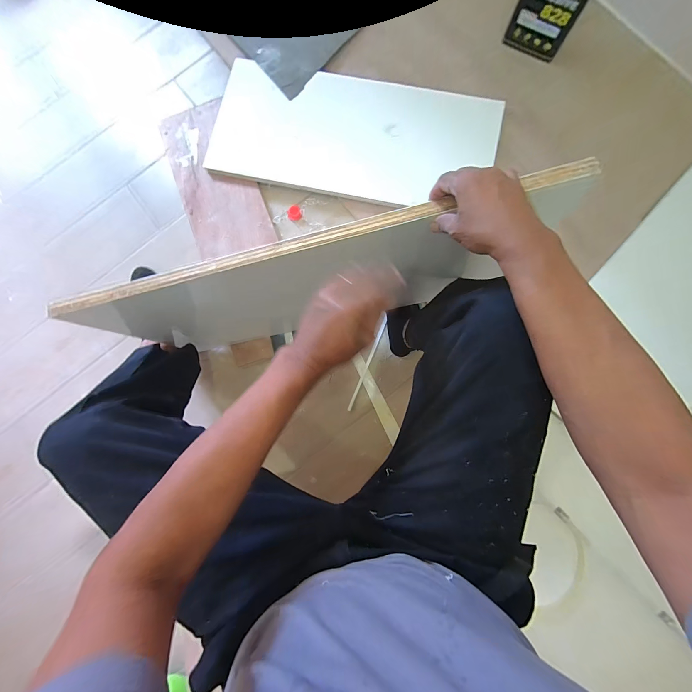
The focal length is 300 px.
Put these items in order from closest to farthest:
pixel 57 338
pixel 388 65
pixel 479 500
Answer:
pixel 479 500 < pixel 57 338 < pixel 388 65

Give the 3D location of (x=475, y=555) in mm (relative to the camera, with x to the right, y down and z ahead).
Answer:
(144, 232, 327)

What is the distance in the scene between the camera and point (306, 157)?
35.07 inches

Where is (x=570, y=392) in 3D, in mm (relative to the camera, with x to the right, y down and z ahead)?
(200, 42, 262)

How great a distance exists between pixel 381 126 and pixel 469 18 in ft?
1.361

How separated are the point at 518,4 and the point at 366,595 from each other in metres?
1.379

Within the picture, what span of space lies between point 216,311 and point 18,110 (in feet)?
4.588

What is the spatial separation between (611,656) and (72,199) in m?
1.807

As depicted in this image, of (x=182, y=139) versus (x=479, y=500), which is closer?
(x=479, y=500)

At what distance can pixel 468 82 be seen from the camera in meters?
0.969

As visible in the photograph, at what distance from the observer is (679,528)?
0.680ft

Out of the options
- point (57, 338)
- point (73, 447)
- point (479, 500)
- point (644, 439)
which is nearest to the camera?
point (644, 439)

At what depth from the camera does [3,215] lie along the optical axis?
0.891 meters

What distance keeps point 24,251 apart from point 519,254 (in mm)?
1287

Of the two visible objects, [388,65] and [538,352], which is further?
[388,65]

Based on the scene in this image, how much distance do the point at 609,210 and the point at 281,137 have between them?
0.954 meters

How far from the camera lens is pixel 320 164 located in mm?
889

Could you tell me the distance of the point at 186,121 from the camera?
912 mm

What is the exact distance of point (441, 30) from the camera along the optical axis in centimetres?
89.1

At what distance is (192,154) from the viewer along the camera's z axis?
0.891 meters

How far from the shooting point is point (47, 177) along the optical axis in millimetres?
904

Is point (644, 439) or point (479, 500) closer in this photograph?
point (644, 439)

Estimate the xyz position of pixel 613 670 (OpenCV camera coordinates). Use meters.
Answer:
(0.571, 0.692, 0.630)
